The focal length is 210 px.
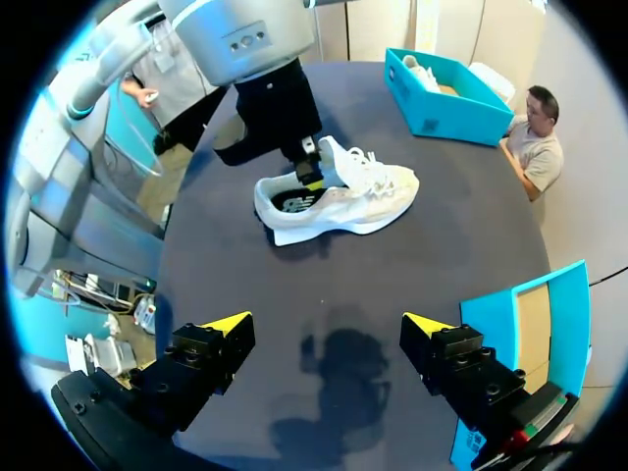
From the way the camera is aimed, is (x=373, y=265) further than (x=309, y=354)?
Yes

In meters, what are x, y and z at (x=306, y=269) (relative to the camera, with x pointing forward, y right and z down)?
(0.351, -0.036, 0.048)

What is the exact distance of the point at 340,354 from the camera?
295 mm

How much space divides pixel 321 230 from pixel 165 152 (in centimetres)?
263.8

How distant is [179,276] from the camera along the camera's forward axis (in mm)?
365

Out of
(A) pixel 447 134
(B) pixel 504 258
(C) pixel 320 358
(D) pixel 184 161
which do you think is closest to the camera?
(C) pixel 320 358

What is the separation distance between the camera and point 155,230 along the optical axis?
0.63 m

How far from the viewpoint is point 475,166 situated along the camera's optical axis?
404 mm

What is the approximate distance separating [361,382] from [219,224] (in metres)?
0.41

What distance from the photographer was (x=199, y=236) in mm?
394

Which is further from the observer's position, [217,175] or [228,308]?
[217,175]

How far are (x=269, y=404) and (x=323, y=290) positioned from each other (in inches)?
9.24

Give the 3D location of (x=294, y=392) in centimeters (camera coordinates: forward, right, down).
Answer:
(27.5, -5.5, 25.3)

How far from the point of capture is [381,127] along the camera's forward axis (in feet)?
1.53

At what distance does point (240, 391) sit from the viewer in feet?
0.91

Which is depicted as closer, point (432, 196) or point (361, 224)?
point (361, 224)

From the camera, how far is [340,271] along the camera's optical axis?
345mm

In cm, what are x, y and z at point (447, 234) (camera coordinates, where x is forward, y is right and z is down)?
(35.0, 23.1, -1.4)

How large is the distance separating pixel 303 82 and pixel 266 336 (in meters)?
0.35

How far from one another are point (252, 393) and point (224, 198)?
41.1cm

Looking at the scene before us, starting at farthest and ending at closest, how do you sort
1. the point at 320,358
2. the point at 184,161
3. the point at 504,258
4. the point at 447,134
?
1. the point at 184,161
2. the point at 447,134
3. the point at 504,258
4. the point at 320,358

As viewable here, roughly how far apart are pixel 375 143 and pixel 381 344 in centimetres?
42.5

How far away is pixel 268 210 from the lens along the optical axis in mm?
289
